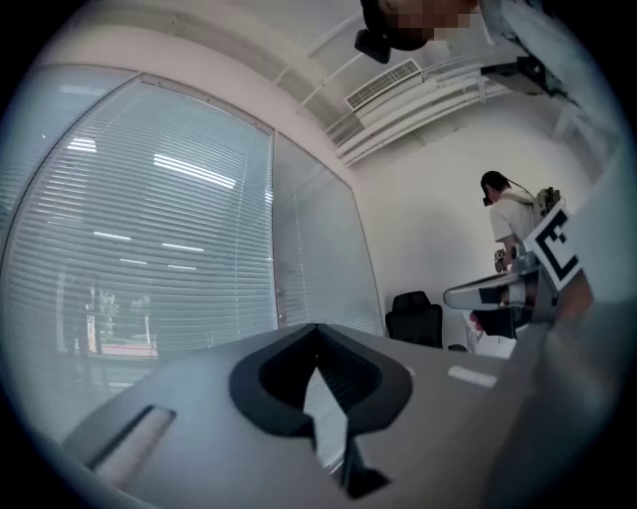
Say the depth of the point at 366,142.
46.9 inches
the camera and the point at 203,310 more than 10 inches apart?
yes
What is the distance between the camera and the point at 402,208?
44.6 inches
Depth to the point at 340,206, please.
40.5 inches
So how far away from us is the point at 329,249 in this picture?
31.0 inches
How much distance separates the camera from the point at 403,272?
41.9 inches
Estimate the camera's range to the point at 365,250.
44.5 inches
